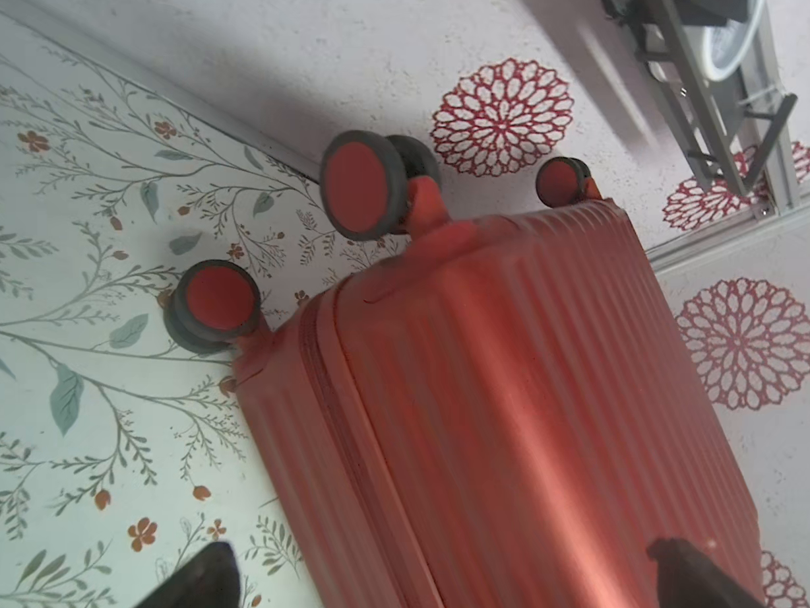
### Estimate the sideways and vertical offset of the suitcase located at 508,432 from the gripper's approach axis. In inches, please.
To line the gripper up with the suitcase located at 508,432 in its own frame, it should move 0.9 in right and 2.3 in down.

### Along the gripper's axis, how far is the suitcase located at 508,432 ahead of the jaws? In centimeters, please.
10.4 cm in the pointing direction.

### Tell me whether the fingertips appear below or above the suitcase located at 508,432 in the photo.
The fingertips appear below the suitcase located at 508,432 in the photo.

